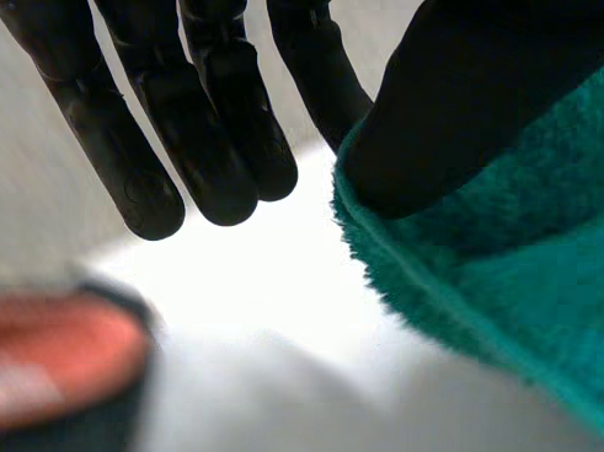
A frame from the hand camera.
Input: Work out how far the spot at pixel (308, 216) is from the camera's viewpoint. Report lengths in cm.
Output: Around 46.8 cm.
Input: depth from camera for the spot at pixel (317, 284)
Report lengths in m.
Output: Around 0.328 m.
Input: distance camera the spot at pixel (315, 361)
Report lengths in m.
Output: Around 0.251 m.
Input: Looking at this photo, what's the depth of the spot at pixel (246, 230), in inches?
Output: Around 19.6 in.
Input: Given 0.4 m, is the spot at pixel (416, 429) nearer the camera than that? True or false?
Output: True.
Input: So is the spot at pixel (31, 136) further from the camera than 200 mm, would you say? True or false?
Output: True.
